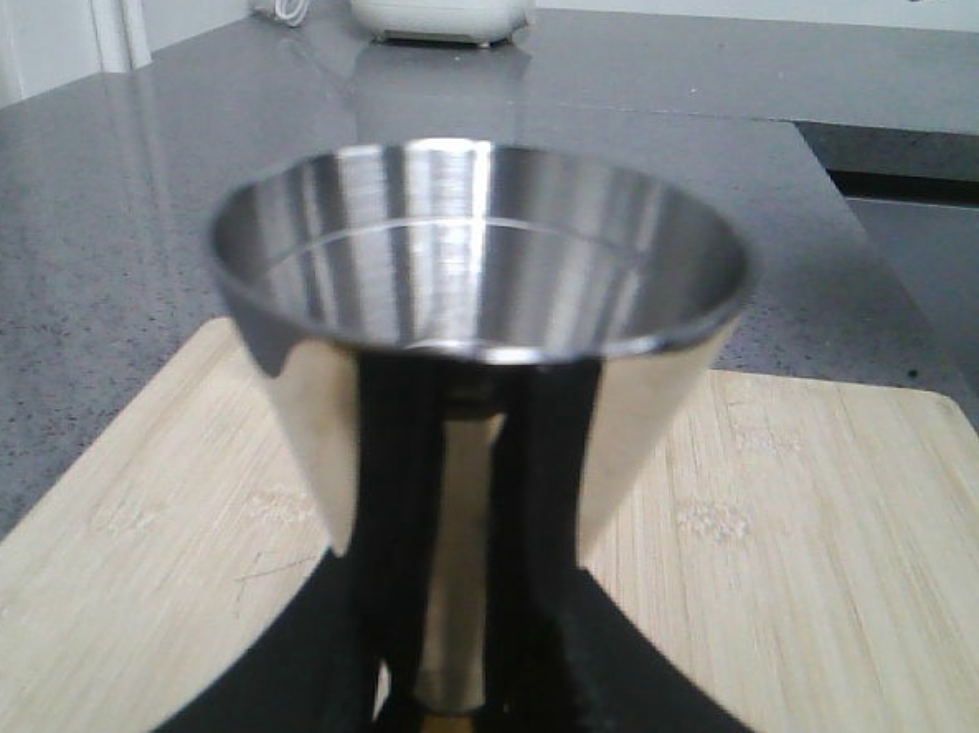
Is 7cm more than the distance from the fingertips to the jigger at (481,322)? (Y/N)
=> Y.
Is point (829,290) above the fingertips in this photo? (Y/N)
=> Y.
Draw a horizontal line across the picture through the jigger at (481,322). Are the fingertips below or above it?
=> Below.
